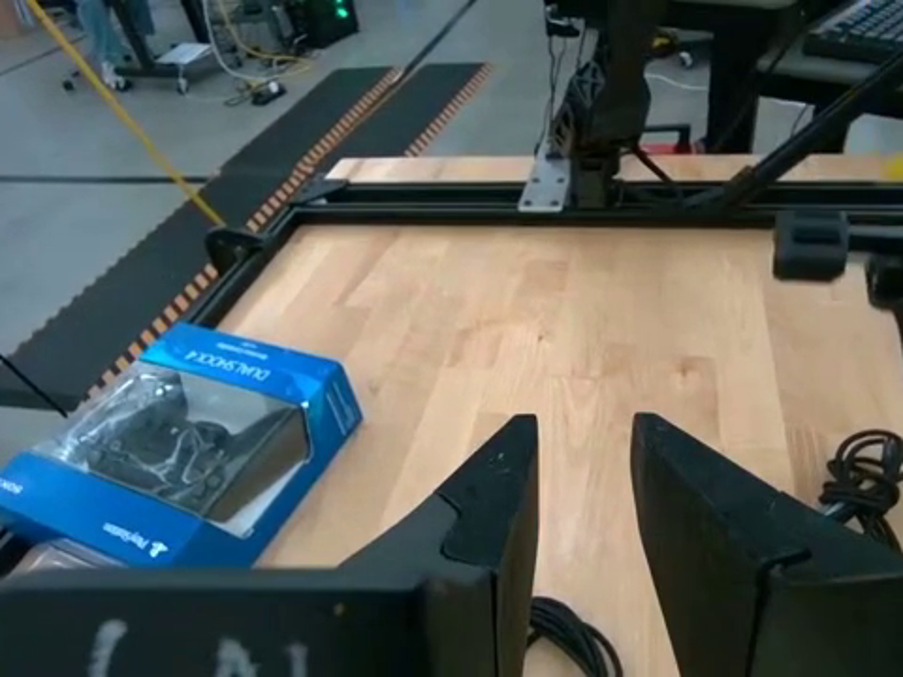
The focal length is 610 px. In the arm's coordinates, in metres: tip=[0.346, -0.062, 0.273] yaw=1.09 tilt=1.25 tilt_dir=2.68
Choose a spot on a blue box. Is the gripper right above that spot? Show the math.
Blue box: pixel (162, 454)
Where the gripper would land: below the picture
Error right in the picture ~ -0.270 m
Error up in the picture ~ 0.201 m
Picture right, in the arm's axes = (cos(yaw), sin(yaw)) = (cos(1.09), sin(1.09)) = (0.462, 0.887)
Picture up, in the arm's axes = (-sin(yaw), cos(yaw)) = (-0.887, 0.462)
Move = error right * picture right + error up * picture up = -0.270 * (0.462, 0.887) + 0.201 * (-0.887, 0.462) = (-0.303, -0.147) m
Goal = tip + move = (0.346, -0.062) + (-0.303, -0.147) = (0.043, -0.209) m
Length of the move = sqrt((-0.303)**2 + (-0.147)**2) = 0.337 m
Lined up (within 0.02 m)? 0.337 >= 0.02, so no
